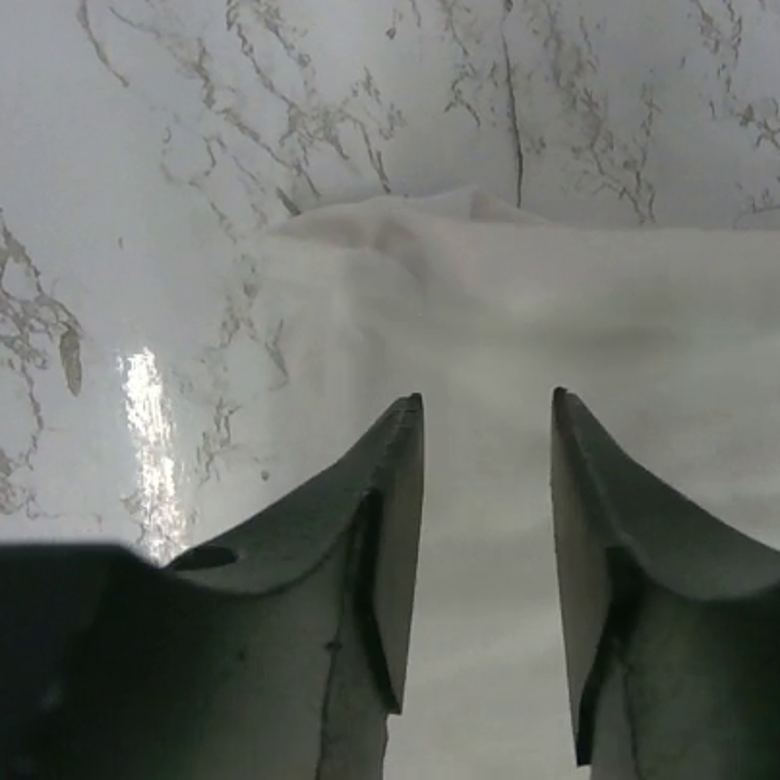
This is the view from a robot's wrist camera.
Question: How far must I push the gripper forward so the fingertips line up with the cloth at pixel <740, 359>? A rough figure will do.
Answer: Approximately 7 cm.

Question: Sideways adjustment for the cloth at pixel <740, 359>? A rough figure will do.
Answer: It comes to 8 cm to the right.

